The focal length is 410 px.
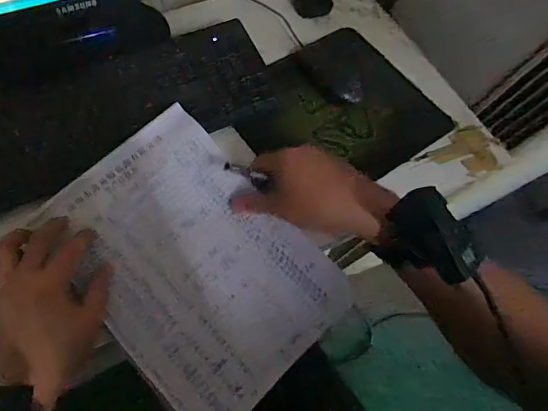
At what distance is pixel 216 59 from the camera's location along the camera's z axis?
0.512m

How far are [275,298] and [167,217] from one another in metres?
0.142

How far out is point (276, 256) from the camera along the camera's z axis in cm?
44.6

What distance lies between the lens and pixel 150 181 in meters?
0.437

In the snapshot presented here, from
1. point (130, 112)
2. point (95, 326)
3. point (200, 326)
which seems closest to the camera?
point (95, 326)

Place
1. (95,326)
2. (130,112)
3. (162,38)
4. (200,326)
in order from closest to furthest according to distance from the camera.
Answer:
(95,326) → (200,326) → (130,112) → (162,38)

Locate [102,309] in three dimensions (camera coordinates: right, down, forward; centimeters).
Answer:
(-16.7, 10.2, 37.4)

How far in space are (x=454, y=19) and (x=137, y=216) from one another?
551mm

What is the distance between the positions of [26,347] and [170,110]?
289mm

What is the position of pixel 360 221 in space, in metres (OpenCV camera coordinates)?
(0.071, 0.014, 0.383)

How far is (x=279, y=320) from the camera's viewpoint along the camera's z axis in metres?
0.428

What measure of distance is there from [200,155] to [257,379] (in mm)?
240

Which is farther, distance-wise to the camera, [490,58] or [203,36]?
[490,58]

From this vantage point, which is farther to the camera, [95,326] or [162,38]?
[162,38]

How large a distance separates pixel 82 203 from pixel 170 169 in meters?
0.103

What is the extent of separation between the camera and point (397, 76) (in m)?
0.599

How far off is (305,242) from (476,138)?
0.935 feet

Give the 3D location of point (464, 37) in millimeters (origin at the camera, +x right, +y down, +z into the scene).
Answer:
(269, -246, 672)

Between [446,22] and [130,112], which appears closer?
[130,112]

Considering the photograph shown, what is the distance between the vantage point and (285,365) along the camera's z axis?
1.362 feet

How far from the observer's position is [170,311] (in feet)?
1.308

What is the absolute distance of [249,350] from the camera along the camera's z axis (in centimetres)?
41.0

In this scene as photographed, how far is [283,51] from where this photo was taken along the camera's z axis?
58.8 centimetres
